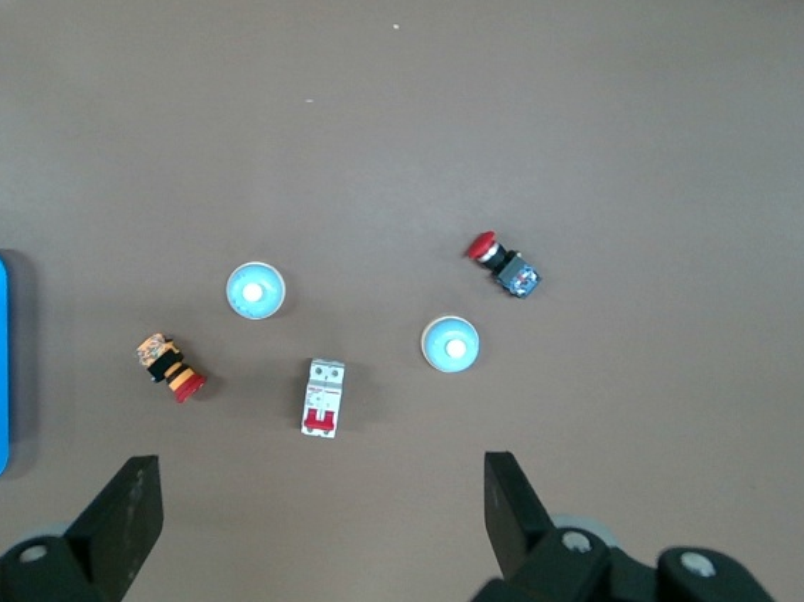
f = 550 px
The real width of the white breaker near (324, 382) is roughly 3.6 centimetres.
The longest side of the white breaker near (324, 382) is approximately 7.6 centimetres.
